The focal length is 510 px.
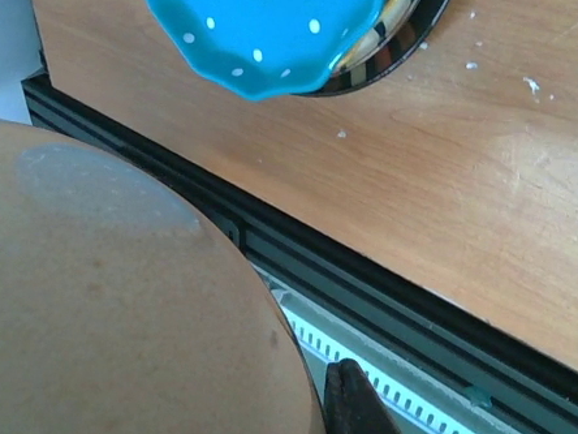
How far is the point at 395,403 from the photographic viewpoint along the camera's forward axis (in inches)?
18.66

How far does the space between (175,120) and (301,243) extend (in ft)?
0.560

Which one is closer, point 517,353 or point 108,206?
point 108,206

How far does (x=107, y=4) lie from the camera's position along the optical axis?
47.0 centimetres

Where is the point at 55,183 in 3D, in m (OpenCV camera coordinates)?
(-0.036, -0.005, 0.078)

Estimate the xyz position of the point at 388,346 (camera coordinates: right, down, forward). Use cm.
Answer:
(8.5, 11.0, 44.1)

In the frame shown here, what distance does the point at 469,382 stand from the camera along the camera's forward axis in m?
0.403

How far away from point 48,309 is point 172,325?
0.016 meters

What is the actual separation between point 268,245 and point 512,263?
0.224 m

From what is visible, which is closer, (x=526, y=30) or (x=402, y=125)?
(x=526, y=30)

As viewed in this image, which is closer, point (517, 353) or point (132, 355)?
point (132, 355)

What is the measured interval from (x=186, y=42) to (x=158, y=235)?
0.272 meters

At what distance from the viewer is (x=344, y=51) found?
0.818 ft

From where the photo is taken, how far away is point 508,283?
336 mm

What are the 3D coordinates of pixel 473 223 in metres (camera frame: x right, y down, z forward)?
(0.119, 0.004, 0.331)

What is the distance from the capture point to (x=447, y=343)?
0.400 meters

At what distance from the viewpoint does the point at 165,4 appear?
324 mm

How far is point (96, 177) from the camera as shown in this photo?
83mm

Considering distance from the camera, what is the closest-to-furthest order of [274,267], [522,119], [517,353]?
[522,119] < [517,353] < [274,267]

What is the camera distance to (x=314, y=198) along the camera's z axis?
1.364 feet

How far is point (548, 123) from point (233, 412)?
0.262 metres

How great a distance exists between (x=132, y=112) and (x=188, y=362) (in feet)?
1.663

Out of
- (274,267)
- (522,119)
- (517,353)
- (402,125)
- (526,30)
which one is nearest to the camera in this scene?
(526,30)
